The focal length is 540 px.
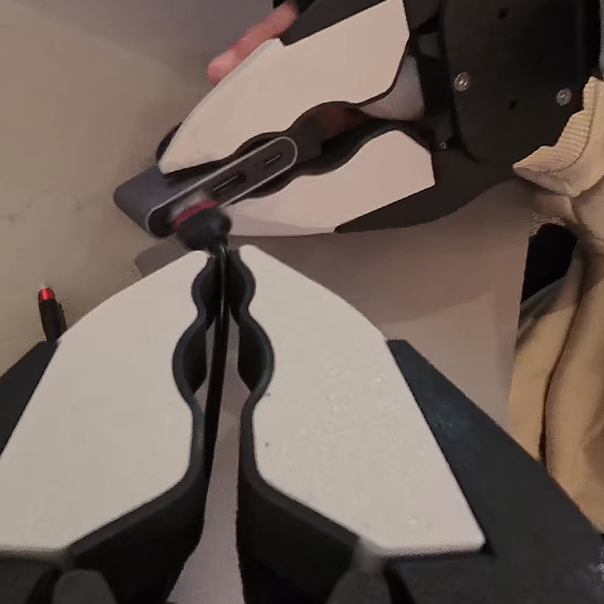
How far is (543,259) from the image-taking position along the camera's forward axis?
0.48 meters

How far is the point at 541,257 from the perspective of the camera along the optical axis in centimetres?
48.4

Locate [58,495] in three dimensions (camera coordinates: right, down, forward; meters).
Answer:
(-0.032, 0.025, 0.065)

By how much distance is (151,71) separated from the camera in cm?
26.8

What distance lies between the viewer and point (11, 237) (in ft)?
0.73

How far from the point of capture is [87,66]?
0.26m

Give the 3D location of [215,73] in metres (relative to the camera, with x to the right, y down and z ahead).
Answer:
(-0.033, -0.081, 0.186)

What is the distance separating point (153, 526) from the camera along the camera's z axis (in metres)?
0.07

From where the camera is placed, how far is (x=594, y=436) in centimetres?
39.3

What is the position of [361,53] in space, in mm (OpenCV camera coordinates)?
(16, -81, 177)

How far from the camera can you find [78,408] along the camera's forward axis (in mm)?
77

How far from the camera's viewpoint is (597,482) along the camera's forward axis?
377 millimetres
